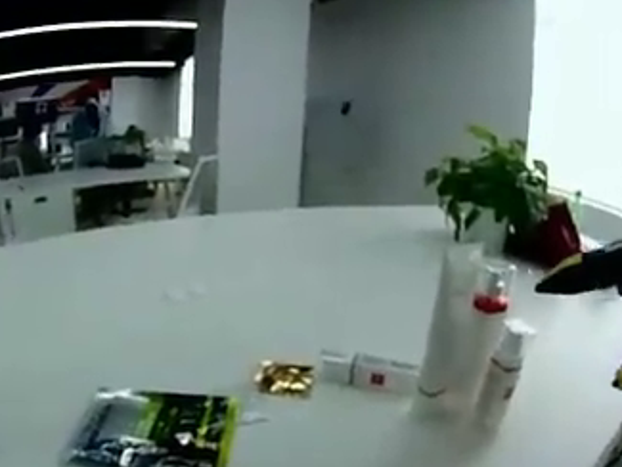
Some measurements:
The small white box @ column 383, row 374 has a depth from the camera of forty-three centimetres.
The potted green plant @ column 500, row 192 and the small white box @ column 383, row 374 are seventy-six centimetres apart.
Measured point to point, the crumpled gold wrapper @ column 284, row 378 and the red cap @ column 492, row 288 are twenty-five centimetres apart.
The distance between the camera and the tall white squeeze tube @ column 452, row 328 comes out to thirty-six centimetres.
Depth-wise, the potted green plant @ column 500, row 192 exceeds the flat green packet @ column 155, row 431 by sixty-seven centimetres.
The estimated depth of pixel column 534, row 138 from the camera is two hundred thirty-four centimetres.
